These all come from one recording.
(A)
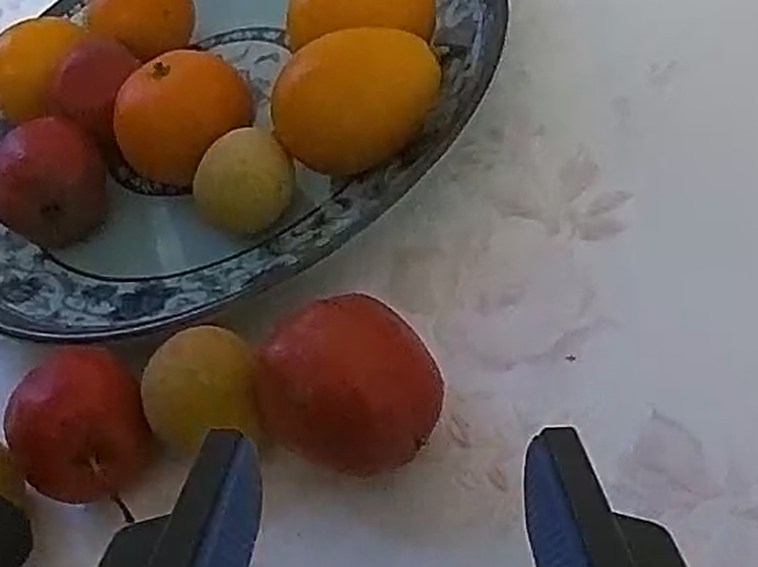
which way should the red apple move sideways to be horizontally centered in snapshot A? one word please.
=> right
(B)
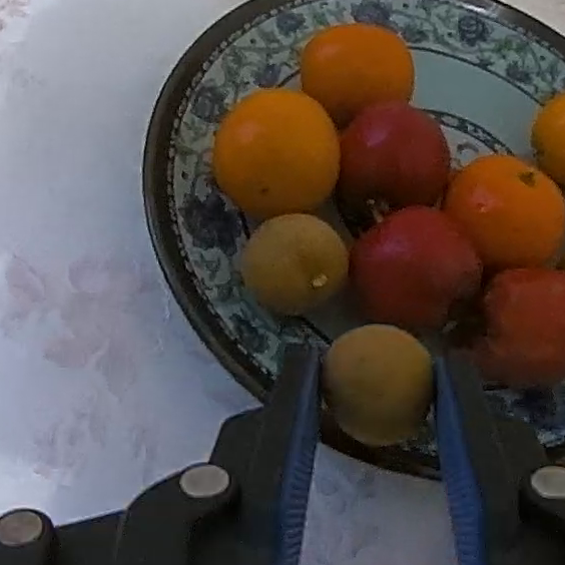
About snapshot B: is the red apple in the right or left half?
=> right
